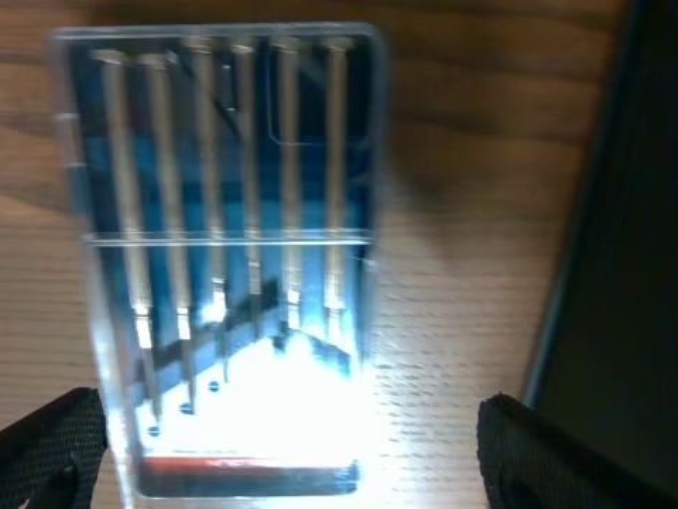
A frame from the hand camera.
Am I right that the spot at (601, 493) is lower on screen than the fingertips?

Yes

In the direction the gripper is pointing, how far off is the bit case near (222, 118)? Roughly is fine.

4 cm

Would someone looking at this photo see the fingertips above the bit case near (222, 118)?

No

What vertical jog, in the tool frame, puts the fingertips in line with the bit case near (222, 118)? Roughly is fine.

Up: 5 cm

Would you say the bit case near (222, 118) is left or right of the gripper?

Left

